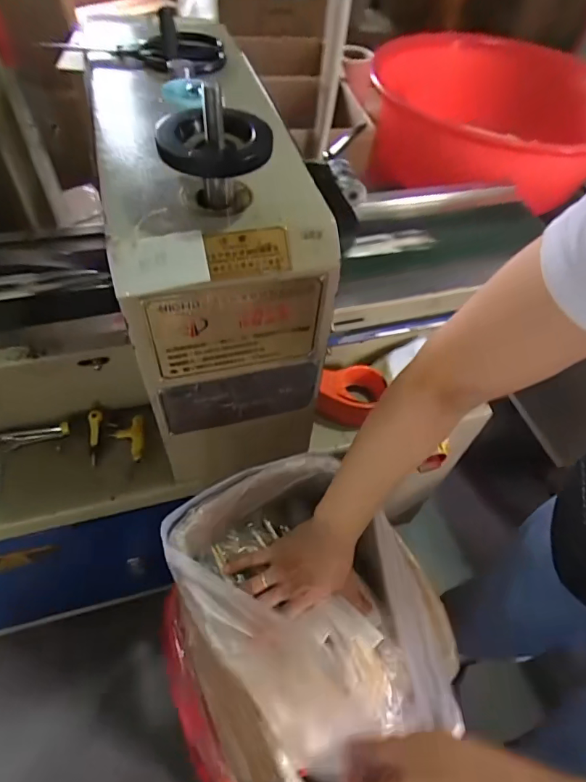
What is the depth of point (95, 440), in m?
0.694
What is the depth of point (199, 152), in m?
0.373
